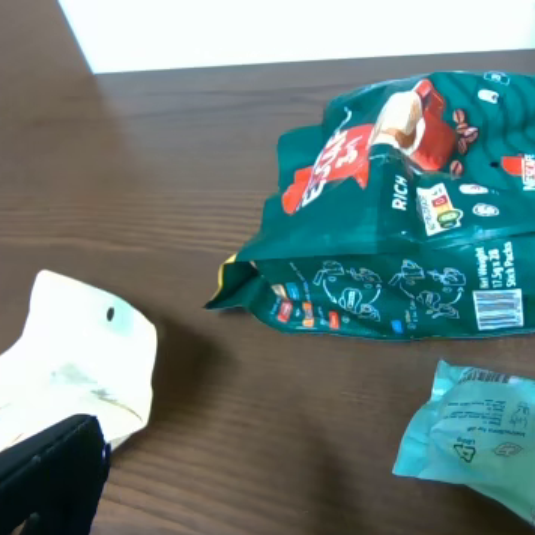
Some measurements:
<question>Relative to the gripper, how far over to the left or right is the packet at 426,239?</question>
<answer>41 mm to the right</answer>
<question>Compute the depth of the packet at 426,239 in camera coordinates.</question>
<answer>232 mm</answer>
